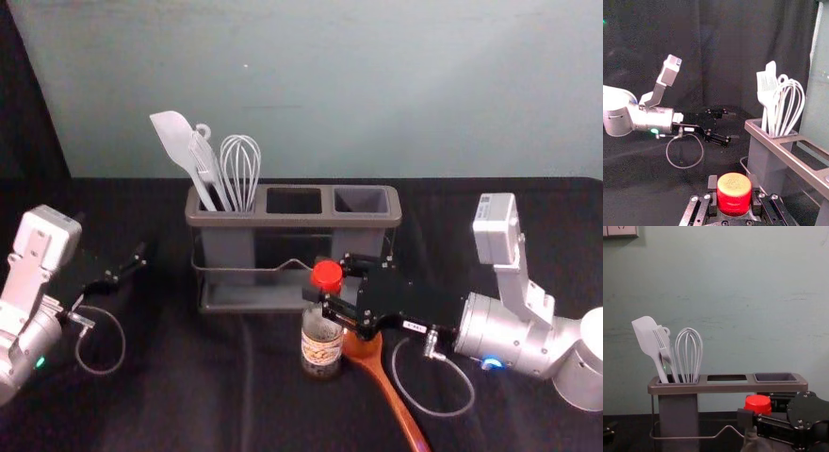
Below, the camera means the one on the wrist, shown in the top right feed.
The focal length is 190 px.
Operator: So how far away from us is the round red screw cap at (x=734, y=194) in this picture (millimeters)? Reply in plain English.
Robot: The z-distance from the camera to the round red screw cap at (x=734, y=194) is 121 millimeters.
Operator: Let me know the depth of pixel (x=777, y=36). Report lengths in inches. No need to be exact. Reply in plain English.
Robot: From where the picture was taken, pixel (x=777, y=36) is about 33 inches away.
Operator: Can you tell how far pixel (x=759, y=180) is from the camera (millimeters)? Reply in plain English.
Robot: From the viewpoint of this photo, pixel (x=759, y=180) is 301 millimeters away.
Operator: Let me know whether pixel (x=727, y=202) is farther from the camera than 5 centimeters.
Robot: yep
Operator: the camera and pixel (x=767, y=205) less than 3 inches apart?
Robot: nope
